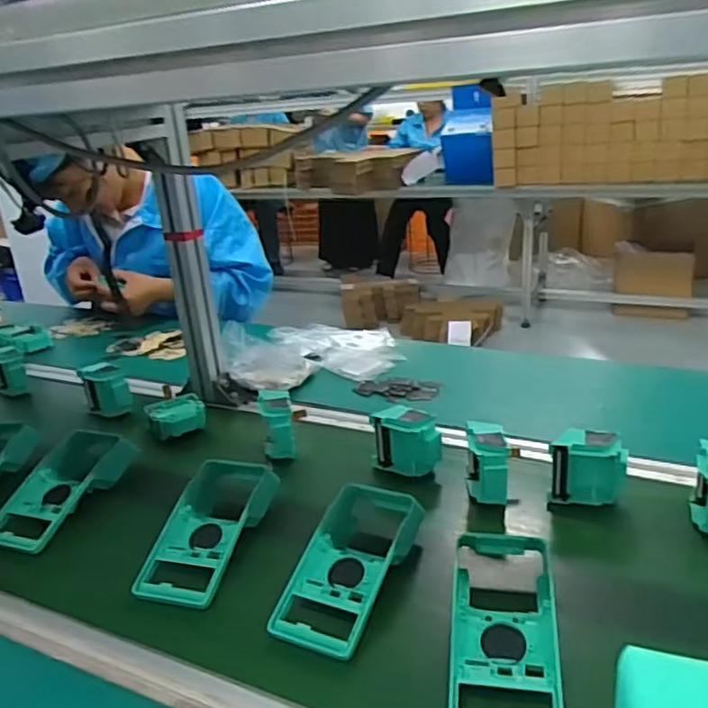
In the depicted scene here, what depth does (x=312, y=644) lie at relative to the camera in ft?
1.799

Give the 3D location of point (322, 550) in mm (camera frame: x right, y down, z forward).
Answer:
(-31, 194, 635)

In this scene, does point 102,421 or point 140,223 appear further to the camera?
point 140,223

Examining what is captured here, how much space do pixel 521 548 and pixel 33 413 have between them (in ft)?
3.609

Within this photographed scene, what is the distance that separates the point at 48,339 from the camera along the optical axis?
57.68 inches

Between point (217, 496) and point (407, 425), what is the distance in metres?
0.238

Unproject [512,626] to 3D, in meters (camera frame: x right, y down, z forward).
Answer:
(0.131, 0.226, 0.535)

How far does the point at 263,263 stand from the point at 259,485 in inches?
37.37

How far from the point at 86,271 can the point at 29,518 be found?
84.7 cm

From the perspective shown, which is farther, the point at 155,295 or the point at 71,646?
the point at 155,295

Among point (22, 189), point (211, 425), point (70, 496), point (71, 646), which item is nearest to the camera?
point (71, 646)

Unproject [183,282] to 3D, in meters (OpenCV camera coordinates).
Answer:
(-0.259, -0.108, 0.977)

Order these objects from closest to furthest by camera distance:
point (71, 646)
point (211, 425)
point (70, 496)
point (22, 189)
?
point (71, 646) < point (70, 496) < point (211, 425) < point (22, 189)

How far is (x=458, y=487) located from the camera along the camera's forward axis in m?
0.772

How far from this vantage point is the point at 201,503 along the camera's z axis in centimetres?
73.7

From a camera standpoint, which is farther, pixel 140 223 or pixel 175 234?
pixel 140 223

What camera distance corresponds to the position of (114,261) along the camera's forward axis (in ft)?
4.819

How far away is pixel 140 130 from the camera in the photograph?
84.4cm

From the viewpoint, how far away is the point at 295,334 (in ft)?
3.842

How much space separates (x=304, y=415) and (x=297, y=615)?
0.382 metres

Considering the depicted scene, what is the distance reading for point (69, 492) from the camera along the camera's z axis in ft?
2.611

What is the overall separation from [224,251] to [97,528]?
33.30 inches

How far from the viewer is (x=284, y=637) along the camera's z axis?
561 millimetres
